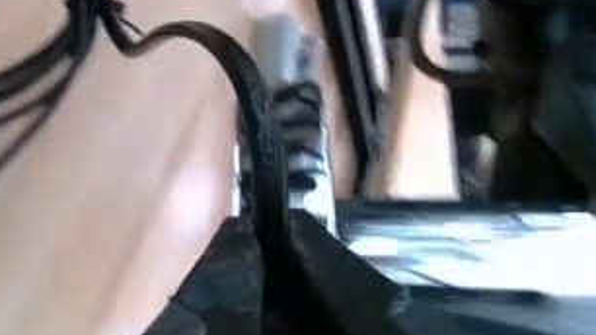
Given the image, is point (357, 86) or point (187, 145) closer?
point (187, 145)

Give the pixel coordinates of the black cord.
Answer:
[258, 135]

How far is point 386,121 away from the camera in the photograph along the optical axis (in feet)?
2.482

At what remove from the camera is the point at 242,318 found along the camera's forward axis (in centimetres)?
6.8

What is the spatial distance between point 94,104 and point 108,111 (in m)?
0.011

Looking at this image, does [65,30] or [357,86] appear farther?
[357,86]

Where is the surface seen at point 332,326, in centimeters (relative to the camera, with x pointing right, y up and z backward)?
(0.4, -1.8, -7.4)

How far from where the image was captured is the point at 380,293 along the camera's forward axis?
0.248 feet

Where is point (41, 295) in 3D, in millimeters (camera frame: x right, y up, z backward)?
(-109, -55, -259)

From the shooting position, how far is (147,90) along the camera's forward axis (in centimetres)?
32.7

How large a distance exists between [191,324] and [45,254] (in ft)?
0.712

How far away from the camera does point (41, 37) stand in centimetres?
25.0

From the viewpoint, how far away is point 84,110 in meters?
0.279

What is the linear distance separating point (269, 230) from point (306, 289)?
0.015 meters

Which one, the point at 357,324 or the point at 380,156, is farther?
the point at 380,156

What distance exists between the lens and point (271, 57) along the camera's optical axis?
43.9 cm

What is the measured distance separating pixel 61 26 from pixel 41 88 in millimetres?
29

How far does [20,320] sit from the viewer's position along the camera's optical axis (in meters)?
0.248
